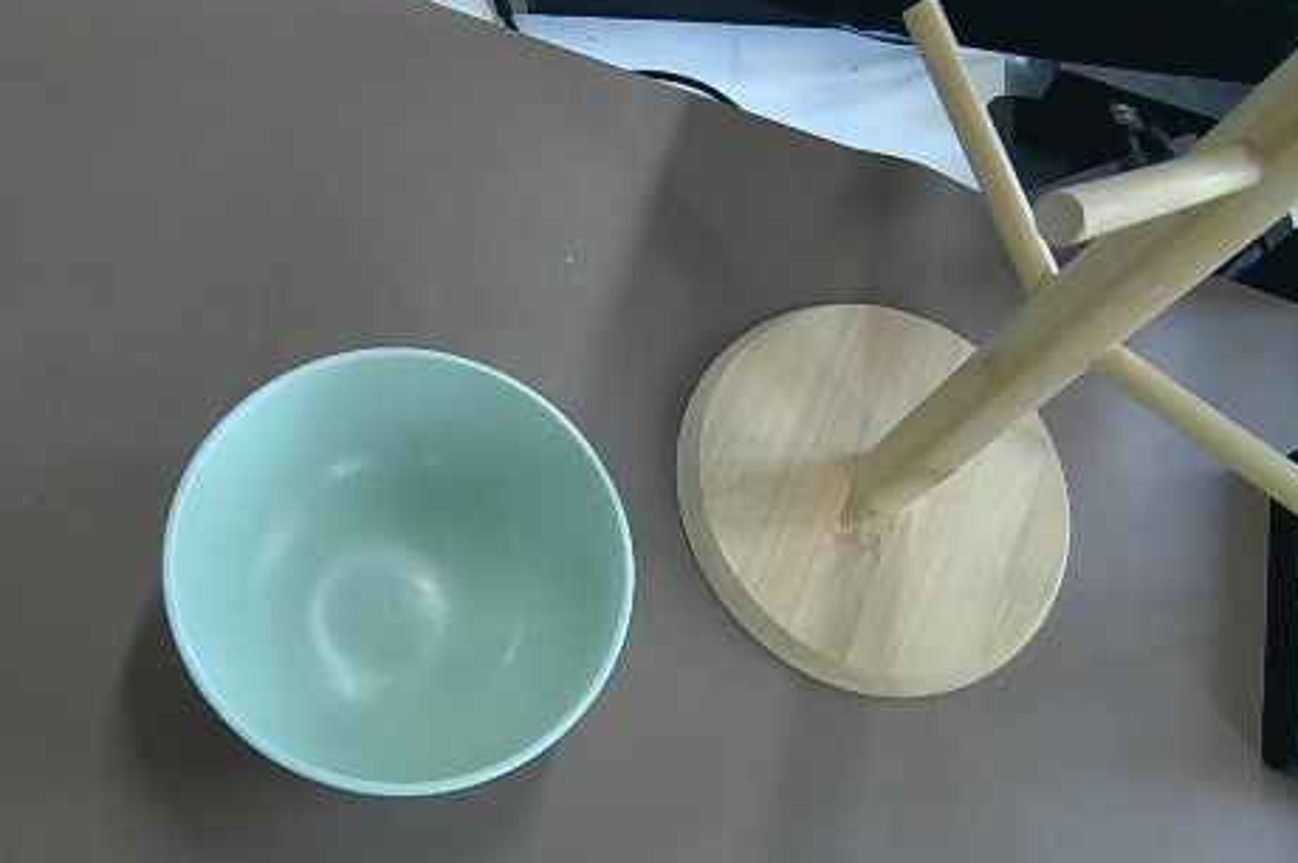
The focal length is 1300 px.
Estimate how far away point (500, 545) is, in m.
0.42
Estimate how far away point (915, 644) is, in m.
0.45
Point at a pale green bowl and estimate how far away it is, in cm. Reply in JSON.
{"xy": [402, 571], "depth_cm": 41.9}
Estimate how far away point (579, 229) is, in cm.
49.7
